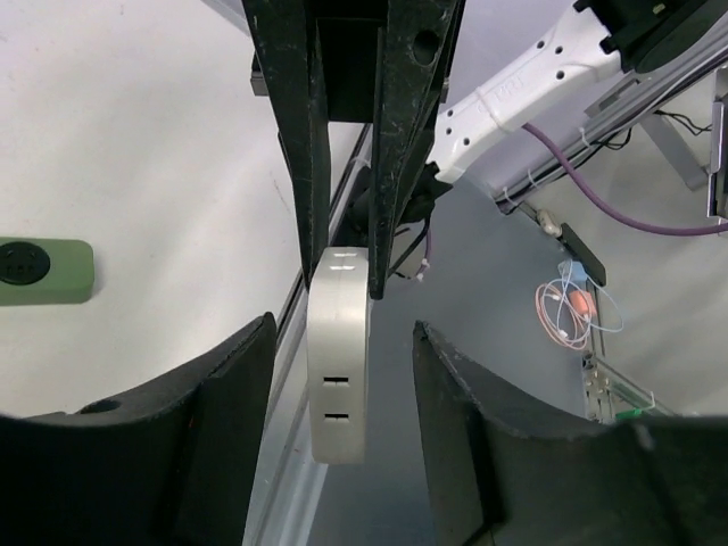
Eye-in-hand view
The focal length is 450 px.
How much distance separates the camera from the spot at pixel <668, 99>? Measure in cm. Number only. 61.0
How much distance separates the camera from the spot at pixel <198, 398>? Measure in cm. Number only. 8.2
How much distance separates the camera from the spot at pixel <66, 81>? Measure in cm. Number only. 45.3
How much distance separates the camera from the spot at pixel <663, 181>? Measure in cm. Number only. 86.5
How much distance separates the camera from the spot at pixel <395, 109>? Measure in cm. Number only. 12.8
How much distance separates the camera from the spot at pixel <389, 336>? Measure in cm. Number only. 54.3
